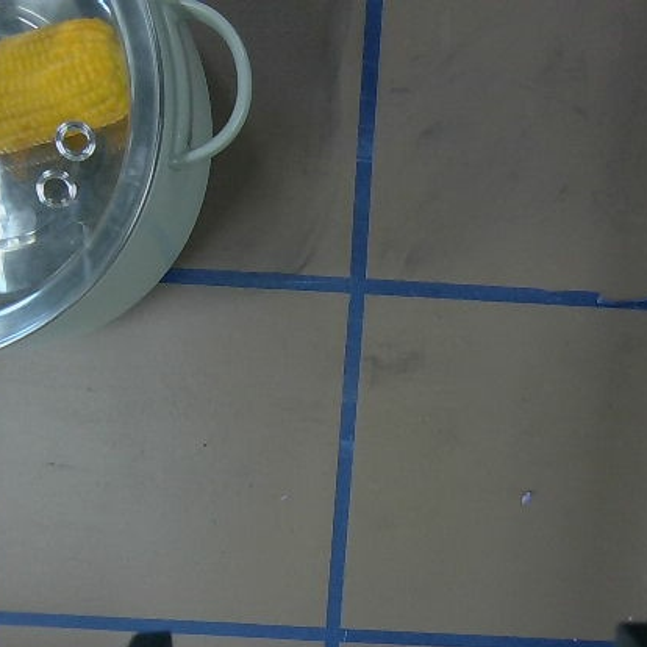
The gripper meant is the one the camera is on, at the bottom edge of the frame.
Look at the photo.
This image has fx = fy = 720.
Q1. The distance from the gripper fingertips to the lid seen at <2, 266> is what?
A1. Approximately 32.3 cm

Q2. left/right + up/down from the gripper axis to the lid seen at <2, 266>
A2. Left: 19.3 cm / up: 9.5 cm

